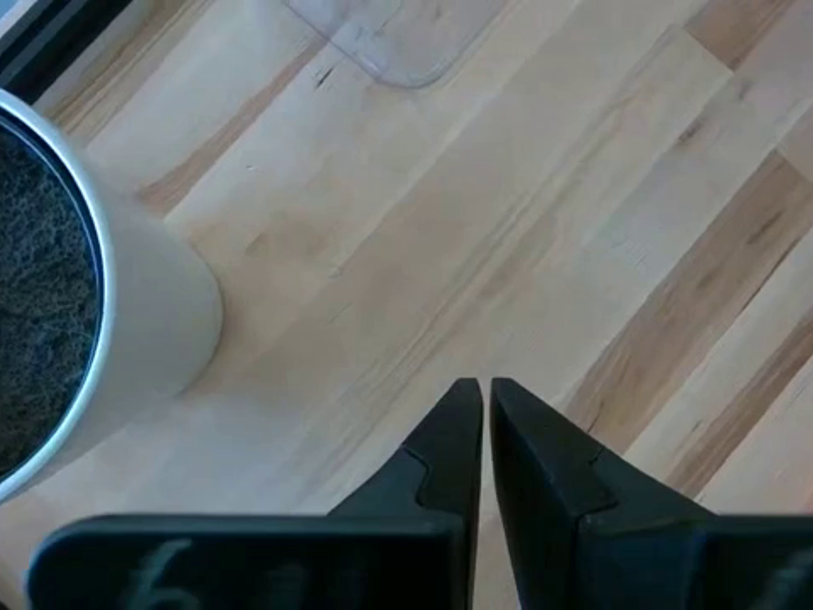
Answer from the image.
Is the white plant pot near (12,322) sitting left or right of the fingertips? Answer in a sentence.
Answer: Relative to the end effector, the white plant pot near (12,322) falls on the left.
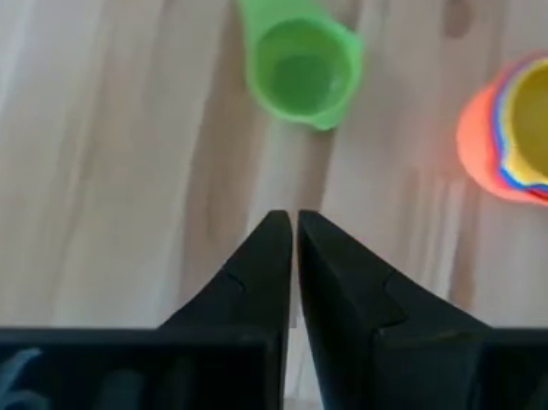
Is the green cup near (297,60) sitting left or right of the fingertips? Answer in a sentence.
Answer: Relative to the end effector, the green cup near (297,60) falls on the right.
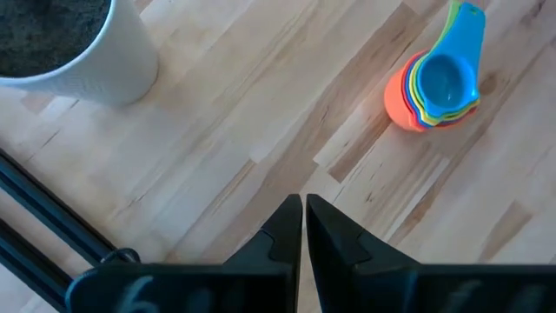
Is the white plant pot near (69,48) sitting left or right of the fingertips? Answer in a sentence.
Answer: Relative to the end effector, the white plant pot near (69,48) falls on the left.
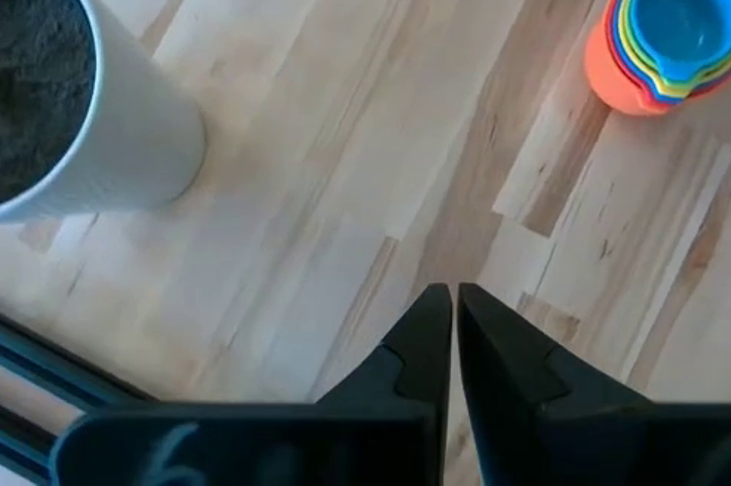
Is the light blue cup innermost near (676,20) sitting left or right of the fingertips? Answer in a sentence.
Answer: Relative to the end effector, the light blue cup innermost near (676,20) falls on the right.
